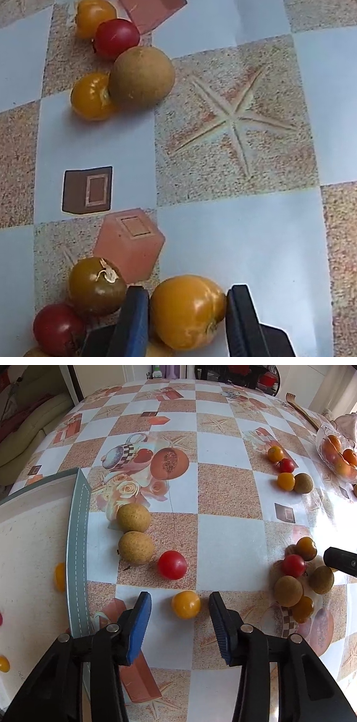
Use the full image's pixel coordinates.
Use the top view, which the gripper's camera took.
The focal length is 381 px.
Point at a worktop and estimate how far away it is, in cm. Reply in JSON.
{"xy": [350, 78], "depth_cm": 13.2}
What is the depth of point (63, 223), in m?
0.16
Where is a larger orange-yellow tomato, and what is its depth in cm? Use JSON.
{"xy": [187, 311], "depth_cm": 10.9}
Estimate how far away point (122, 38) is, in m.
0.15
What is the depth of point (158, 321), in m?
0.11
